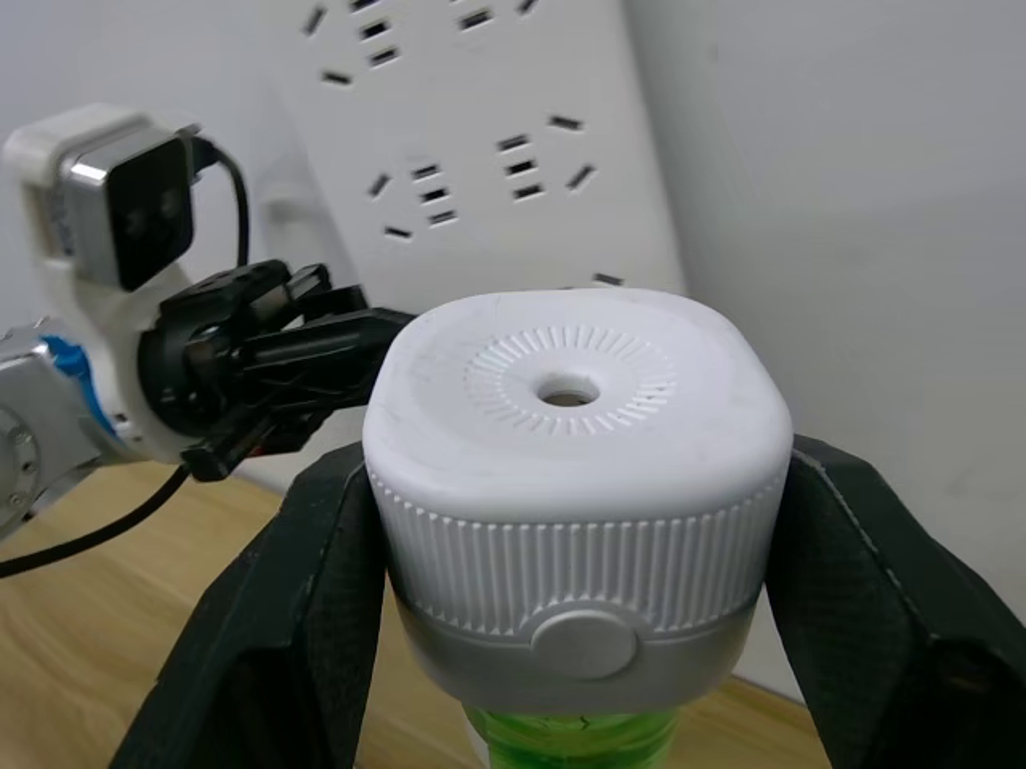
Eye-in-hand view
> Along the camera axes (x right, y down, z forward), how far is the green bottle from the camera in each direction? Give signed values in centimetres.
(0.1, 5.4, 9.5)
